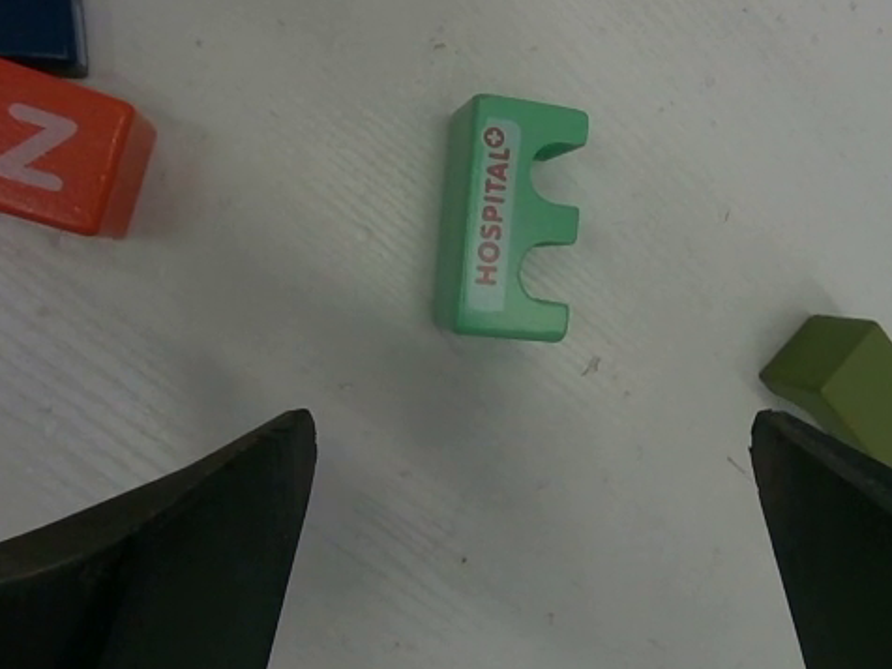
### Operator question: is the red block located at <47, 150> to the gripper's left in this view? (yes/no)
yes

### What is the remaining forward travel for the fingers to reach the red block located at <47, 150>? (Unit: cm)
3.7

